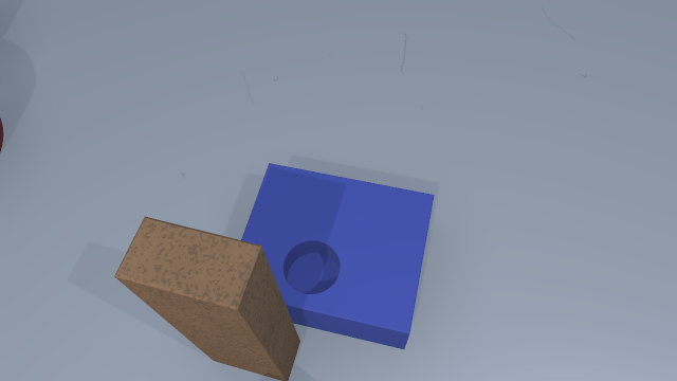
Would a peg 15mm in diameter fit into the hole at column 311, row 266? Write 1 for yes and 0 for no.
1
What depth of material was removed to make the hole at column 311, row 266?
Roughly 16mm
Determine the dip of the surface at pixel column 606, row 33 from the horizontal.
Roughly 0 deg
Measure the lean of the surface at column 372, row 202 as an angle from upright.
Roughly 90 deg
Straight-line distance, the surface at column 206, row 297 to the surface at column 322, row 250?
Roughly 120mm
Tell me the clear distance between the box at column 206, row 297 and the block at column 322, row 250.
Roughly 7mm
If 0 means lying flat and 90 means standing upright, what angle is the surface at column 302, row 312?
Roughly 89 deg
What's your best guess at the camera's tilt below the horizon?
Roughly 61 deg
